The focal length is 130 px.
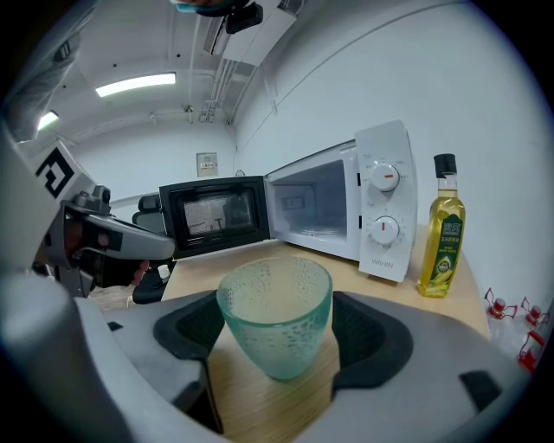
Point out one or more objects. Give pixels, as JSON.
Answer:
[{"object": "cup", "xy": [278, 316]}]

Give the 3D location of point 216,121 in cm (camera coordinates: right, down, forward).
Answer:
(-140.8, -244.4, 245.9)

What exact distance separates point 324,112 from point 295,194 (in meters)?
0.90

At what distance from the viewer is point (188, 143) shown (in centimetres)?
224.7

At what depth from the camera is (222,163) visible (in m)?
2.69

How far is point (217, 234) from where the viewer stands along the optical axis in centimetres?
41.4

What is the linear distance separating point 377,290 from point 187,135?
3.58 m

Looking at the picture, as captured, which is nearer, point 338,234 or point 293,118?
point 338,234

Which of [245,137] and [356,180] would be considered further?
[245,137]

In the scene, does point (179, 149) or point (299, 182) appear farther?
point (179, 149)

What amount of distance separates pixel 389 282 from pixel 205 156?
130.95 inches

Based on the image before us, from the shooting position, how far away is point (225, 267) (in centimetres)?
31.4

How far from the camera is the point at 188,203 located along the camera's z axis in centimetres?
36.5

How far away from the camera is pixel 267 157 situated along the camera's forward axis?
1691 mm

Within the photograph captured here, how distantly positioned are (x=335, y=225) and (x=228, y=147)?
10.449 ft

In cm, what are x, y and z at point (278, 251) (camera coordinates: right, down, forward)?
(0.5, 8.0, 39.0)

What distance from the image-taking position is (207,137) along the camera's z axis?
7.955ft

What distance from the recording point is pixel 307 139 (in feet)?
3.49
